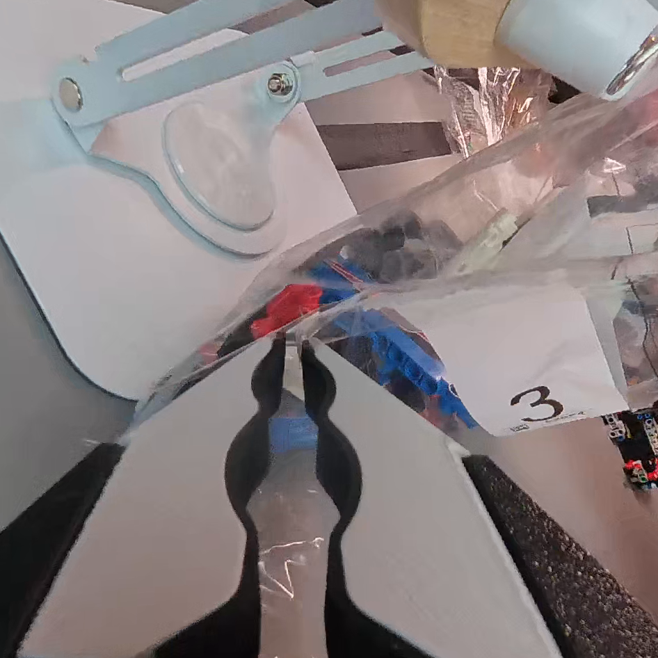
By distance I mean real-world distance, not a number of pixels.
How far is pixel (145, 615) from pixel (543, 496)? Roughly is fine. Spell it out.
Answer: forty-three centimetres
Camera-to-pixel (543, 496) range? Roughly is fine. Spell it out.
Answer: forty-four centimetres
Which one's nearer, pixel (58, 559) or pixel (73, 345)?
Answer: pixel (58, 559)
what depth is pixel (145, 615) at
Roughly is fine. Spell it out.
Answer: six centimetres
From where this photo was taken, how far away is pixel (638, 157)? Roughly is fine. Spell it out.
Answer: fourteen centimetres
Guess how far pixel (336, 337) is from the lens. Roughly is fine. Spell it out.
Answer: fifteen centimetres
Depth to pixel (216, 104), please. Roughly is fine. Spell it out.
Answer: twenty-nine centimetres
